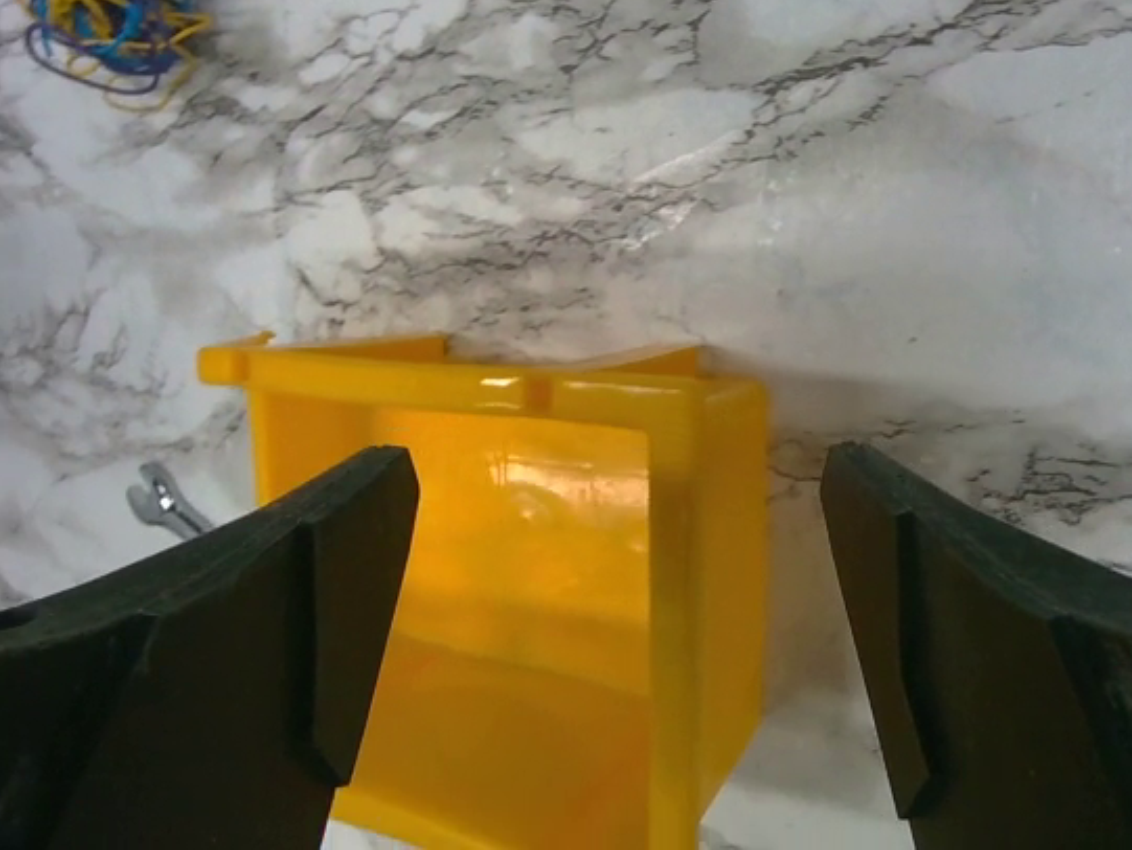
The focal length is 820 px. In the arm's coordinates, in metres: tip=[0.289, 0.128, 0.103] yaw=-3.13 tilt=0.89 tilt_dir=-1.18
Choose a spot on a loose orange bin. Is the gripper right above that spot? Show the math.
Loose orange bin: pixel (542, 560)
Going straight down, the gripper lands at: (709, 424)
Offset right in the image ≈ -0.076 m
Offset up in the image ≈ -0.055 m
Image right, in the arm's axes = (cos(yaw), sin(yaw)) = (cos(-3.13), sin(-3.13)) = (-1.000, -0.012)
Image up, in the arm's axes = (-sin(yaw), cos(yaw)) = (0.012, -1.000)
Move = offset right × image right + offset up × image up = -0.076 × (-1.000, -0.012) + (-0.055) × (0.012, -1.000) = (0.075, 0.056) m
Goal = tip + move = (0.289, 0.128) + (0.075, 0.056) = (0.364, 0.184) m
Distance to move = √(0.075² + 0.056²) = 0.094 m
Lined up (within 0.02 m)? 0.094 ≥ 0.02, so no
